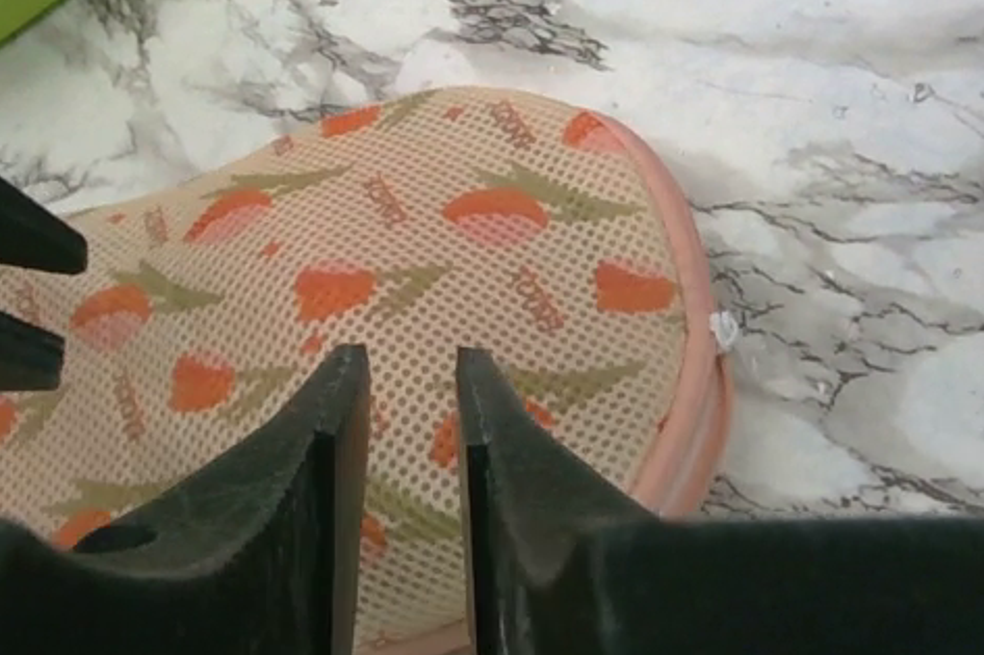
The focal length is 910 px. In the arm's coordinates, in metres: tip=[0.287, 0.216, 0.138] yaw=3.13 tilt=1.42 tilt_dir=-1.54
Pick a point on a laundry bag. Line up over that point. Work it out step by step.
Laundry bag: at (464, 219)
Spot straight below the gripper: (552, 535)
Error right in the image: about -0.008 m
Error up in the image: about 0.074 m
Image right, in the arm's axes = (cos(yaw), sin(yaw)) = (cos(3.13), sin(3.13)) = (-1.000, 0.012)
Image up, in the arm's axes = (-sin(yaw), cos(yaw)) = (-0.012, -1.000)
Move = error right * image right + error up * image up = -0.008 * (-1.000, 0.012) + 0.074 * (-0.012, -1.000) = (0.007, -0.074) m
New position = tip + move = (0.287, 0.216) + (0.007, -0.074) = (0.294, 0.142) m
Length of the move = sqrt(0.007^2 + (-0.074)^2) = 0.074 m
Lined up already (within 0.02 m)? 0.074 >= 0.02, so no
